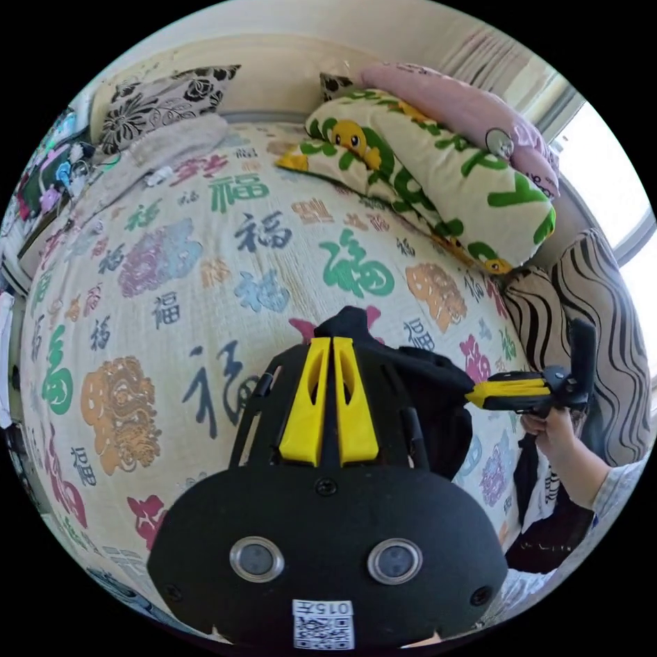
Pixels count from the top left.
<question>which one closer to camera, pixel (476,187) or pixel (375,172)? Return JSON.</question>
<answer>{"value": "pixel (476,187)"}</answer>
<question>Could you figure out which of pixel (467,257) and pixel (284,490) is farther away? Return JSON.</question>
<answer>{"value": "pixel (467,257)"}</answer>
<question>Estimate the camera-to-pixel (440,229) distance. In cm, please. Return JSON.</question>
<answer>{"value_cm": 44.1}</answer>
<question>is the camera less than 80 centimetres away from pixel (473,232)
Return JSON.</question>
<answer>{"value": true}</answer>
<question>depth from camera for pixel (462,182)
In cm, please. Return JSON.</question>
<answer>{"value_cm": 33.8}</answer>
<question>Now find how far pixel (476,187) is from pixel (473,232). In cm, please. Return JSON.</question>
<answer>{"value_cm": 11.9}</answer>
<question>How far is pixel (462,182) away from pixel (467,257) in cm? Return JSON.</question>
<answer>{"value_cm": 21.1}</answer>
